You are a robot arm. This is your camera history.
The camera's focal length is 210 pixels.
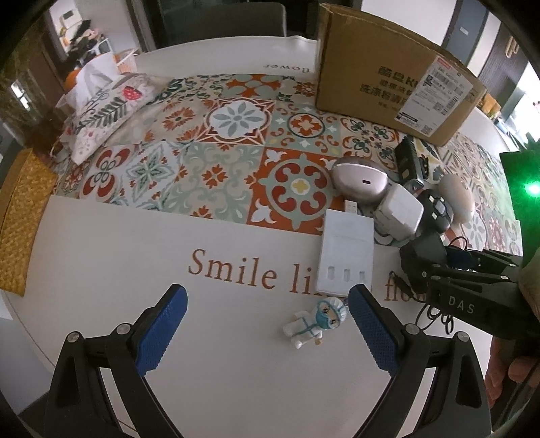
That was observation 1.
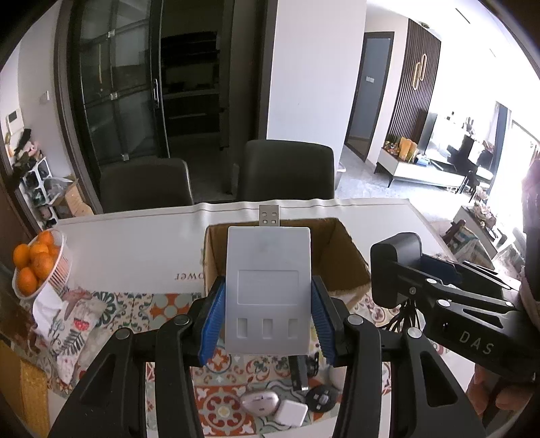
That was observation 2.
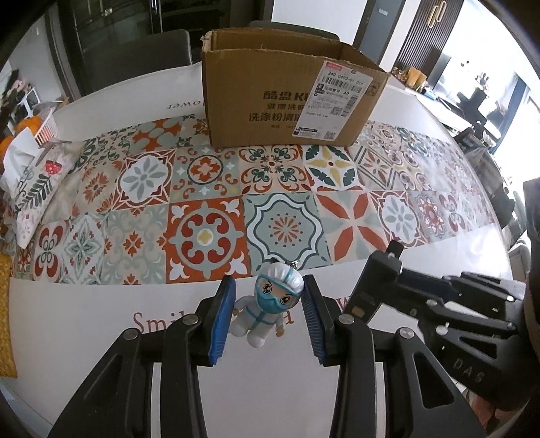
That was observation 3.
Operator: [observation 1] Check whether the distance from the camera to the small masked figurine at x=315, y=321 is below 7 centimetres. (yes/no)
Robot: no
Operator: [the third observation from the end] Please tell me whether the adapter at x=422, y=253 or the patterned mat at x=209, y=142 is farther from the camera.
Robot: the patterned mat
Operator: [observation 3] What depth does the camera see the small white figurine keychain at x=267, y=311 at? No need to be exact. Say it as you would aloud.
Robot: ten centimetres
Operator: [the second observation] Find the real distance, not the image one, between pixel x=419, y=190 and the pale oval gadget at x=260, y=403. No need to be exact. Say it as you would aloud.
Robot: three hundred twenty-three centimetres
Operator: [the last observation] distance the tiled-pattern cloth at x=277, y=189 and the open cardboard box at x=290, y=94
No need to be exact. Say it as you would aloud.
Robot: twelve centimetres
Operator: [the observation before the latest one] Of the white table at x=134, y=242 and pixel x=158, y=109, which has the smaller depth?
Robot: the white table at x=134, y=242
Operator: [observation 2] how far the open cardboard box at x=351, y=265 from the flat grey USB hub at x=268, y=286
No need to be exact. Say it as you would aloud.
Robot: twenty-six centimetres
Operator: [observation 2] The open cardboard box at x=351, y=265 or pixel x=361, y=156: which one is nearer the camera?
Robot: the open cardboard box at x=351, y=265
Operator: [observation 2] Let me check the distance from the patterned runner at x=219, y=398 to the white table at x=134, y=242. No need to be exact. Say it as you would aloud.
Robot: forty-four centimetres
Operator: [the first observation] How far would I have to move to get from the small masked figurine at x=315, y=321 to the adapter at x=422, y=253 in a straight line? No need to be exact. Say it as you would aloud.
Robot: twelve centimetres
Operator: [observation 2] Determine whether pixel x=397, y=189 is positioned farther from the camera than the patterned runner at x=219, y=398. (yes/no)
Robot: yes
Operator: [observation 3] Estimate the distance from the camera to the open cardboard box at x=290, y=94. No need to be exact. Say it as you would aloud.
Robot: twenty-one centimetres
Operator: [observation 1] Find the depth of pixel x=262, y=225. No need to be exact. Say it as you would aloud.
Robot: twenty centimetres
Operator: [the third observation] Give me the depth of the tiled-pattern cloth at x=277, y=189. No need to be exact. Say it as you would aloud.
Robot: twenty-six centimetres
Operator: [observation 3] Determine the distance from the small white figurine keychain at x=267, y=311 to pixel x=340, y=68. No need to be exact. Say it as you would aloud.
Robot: twenty-six centimetres
